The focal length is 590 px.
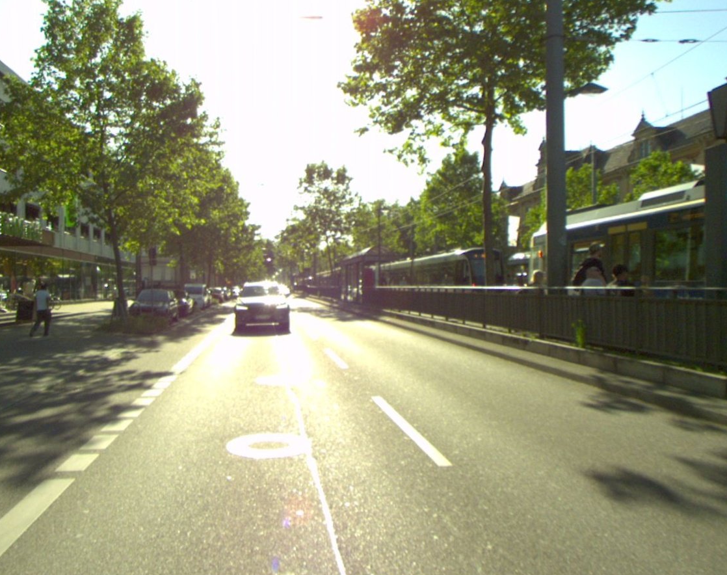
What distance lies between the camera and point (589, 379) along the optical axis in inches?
370

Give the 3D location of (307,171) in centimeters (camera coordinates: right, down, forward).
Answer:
(-493, -954, 4846)

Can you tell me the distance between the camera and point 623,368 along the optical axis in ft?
29.3

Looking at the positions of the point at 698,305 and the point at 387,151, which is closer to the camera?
the point at 698,305

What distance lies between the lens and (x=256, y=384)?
9.85m

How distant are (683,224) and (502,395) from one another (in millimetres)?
7174

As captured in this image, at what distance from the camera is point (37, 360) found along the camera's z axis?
40.5ft

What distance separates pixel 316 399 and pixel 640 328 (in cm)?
450

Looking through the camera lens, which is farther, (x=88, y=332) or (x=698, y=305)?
(x=88, y=332)

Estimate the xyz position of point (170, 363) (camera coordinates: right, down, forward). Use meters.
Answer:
(-4.29, 1.67, 12.48)

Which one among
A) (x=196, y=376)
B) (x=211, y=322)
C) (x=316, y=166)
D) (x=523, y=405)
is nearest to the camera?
(x=523, y=405)

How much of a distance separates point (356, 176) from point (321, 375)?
40941mm

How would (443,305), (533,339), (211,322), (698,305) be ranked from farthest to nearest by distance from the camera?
1. (211,322)
2. (443,305)
3. (533,339)
4. (698,305)

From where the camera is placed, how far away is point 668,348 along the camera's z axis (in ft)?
26.6

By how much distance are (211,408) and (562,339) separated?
6105 mm

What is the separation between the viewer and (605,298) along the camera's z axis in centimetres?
994

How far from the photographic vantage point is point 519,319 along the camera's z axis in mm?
12322

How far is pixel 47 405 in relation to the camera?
8.21m

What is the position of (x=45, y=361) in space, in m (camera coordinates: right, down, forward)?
(-7.06, 1.65, 12.17)

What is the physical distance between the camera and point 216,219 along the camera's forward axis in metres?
36.6

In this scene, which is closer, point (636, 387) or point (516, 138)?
point (636, 387)

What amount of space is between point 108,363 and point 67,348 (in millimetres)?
3073

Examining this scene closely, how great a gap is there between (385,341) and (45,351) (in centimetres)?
887
